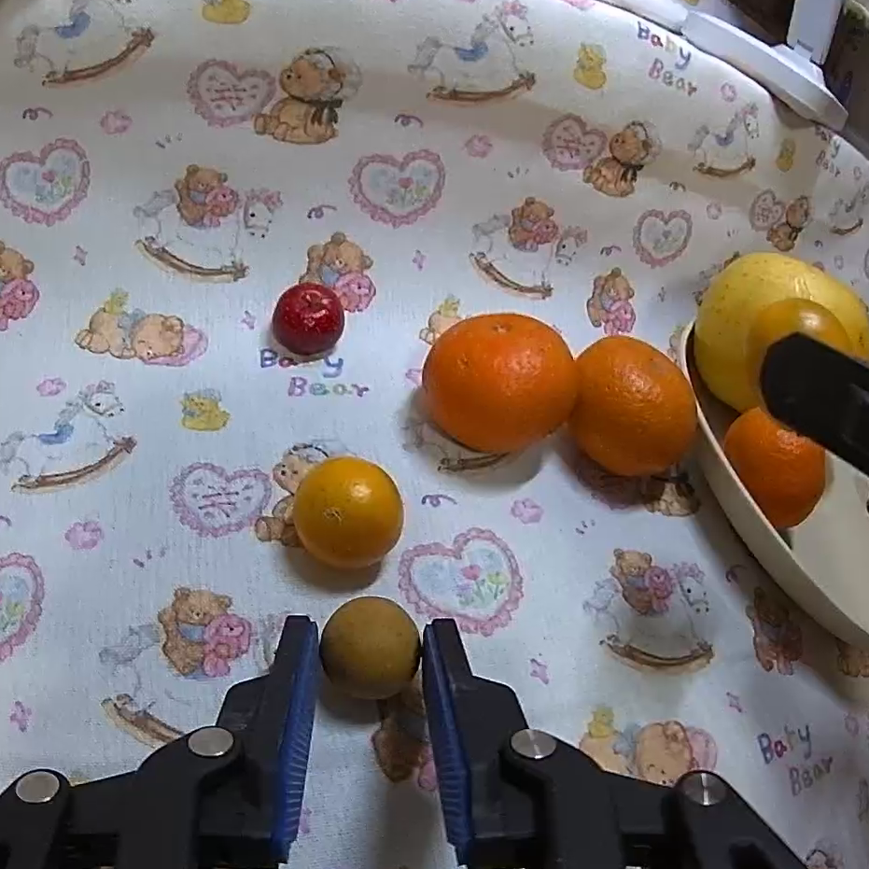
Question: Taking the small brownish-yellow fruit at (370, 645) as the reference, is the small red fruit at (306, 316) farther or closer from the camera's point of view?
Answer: farther

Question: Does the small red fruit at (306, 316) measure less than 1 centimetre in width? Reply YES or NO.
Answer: NO

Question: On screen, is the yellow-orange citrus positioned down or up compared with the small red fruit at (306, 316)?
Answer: down

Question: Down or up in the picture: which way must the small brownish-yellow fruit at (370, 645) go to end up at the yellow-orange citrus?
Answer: up

